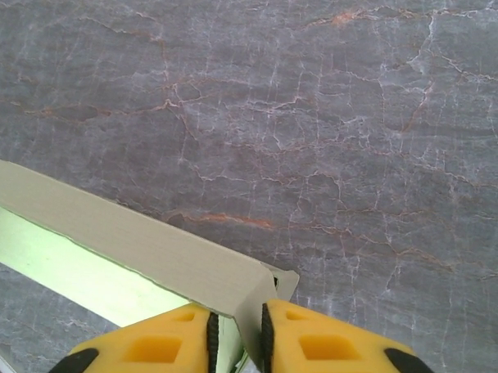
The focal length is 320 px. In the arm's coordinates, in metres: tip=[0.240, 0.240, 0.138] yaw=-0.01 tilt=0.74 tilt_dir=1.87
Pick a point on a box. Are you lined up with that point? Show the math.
Box: at (138, 237)
Spot straight below the gripper: (240, 313)
Error right in the picture ~ -0.039 m
Error up in the picture ~ 0.024 m
Picture right, in the arm's axes = (cos(yaw), sin(yaw)) = (cos(-0.01), sin(-0.01)) = (1.000, -0.010)
Picture up, in the arm's axes = (-sin(yaw), cos(yaw)) = (0.010, 1.000)
Move = error right * picture right + error up * picture up = -0.039 * (1.000, -0.010) + 0.024 * (0.010, 1.000) = (-0.039, 0.024) m
New position = tip + move = (0.240, 0.240) + (-0.039, 0.024) = (0.201, 0.264) m
Distance to move = sqrt((-0.039)**2 + 0.024**2) = 0.046 m
Lined up (within 0.02 m)? 0.046 >= 0.02, so no
